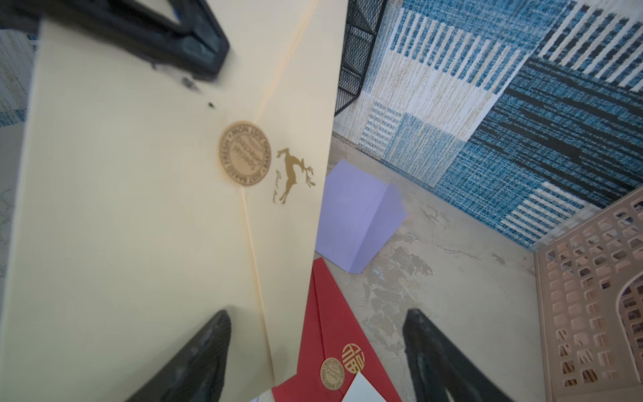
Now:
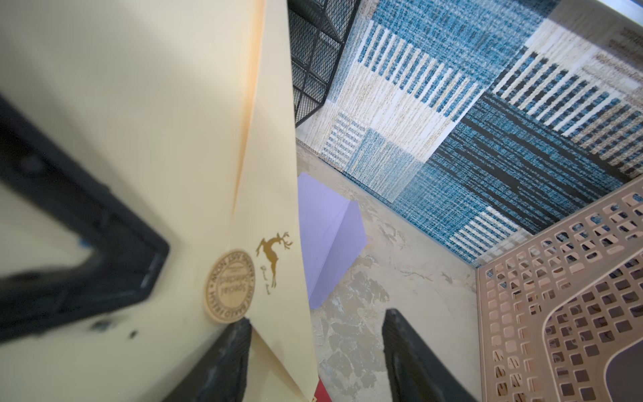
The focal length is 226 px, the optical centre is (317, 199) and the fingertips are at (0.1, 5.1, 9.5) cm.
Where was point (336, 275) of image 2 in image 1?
[375, 246]
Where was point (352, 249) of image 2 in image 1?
[392, 223]
